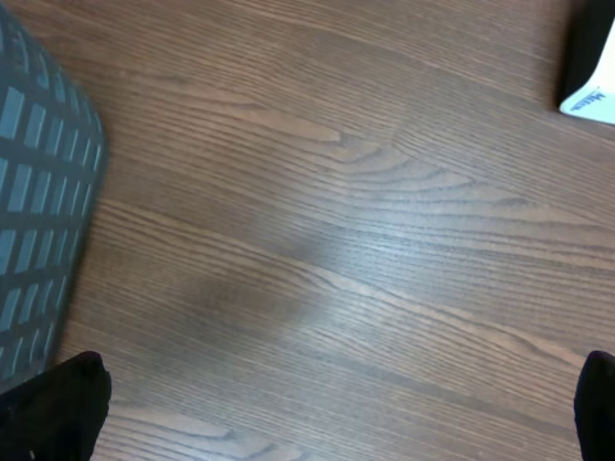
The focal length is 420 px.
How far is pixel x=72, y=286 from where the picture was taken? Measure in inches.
Approximately 14.4 in.
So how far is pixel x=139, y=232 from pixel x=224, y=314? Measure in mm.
Best guess: 104 mm.
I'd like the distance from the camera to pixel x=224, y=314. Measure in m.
Roughly 0.371 m.
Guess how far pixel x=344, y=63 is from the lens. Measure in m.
The depth is 0.382 m.
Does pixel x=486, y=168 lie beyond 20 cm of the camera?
yes
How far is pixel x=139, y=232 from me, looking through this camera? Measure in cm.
Pixel x=139, y=232 sits about 36.9 cm away.
